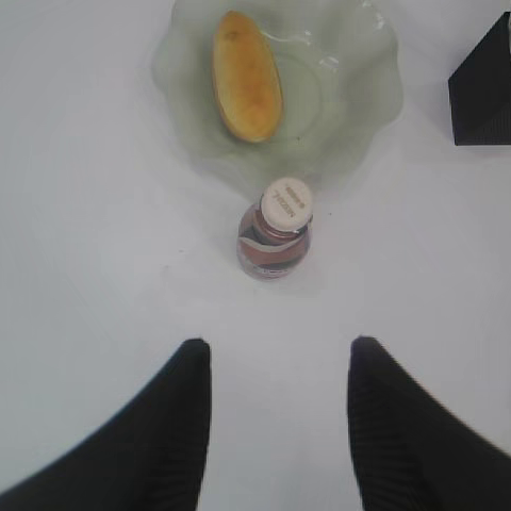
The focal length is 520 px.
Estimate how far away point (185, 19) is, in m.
0.463
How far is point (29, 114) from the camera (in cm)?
48.4
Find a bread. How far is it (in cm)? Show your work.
Position in the image: (247, 89)
Edges: (214, 81), (276, 71)
Size in pixels = sqrt((276 - 214)^2 + (81 - 71)^2) = 63 px
Physical size: about 5.4 cm
Distance from the camera = focal length * physical size / size in pixels = 520 * 5.4 / 63 = 44.6 cm
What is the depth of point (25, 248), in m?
0.459
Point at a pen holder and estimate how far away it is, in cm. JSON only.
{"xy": [496, 112], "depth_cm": 44.6}
